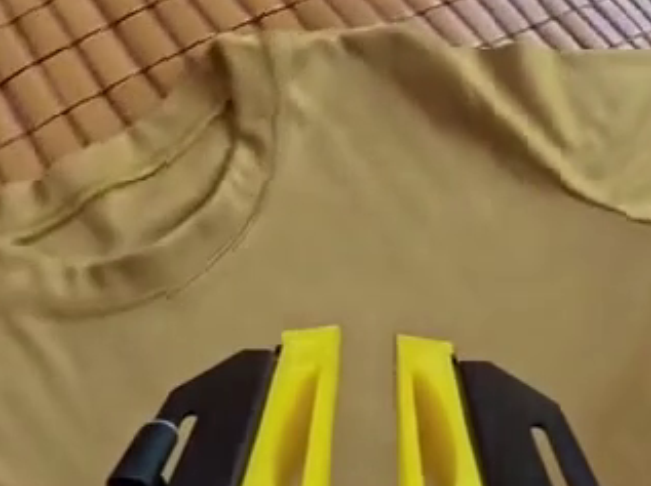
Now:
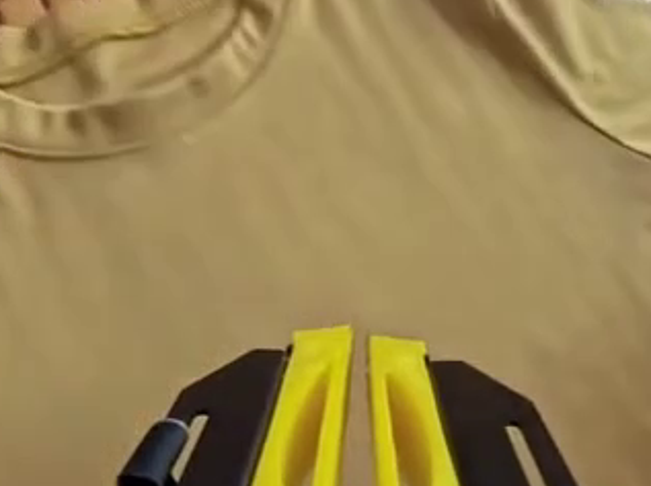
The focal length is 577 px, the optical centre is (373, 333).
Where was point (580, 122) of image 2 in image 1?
[573, 198]
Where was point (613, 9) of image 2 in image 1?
[593, 66]
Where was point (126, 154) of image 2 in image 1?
[149, 303]
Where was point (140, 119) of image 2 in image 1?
[157, 267]
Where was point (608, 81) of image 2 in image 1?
[598, 146]
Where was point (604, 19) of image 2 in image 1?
[587, 80]
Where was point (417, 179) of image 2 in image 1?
[419, 289]
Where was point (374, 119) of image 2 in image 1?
[372, 235]
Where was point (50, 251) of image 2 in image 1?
[85, 405]
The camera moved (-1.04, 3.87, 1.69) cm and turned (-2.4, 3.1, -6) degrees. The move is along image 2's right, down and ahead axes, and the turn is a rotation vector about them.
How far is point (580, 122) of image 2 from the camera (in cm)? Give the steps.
Match in image 1: (573, 198)
Lens distortion: too large to triangulate
Estimated depth ~ 29.3 cm
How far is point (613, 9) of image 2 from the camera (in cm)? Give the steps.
Match in image 1: (593, 66)
Lens distortion: too large to triangulate
Estimated depth ~ 32.6 cm
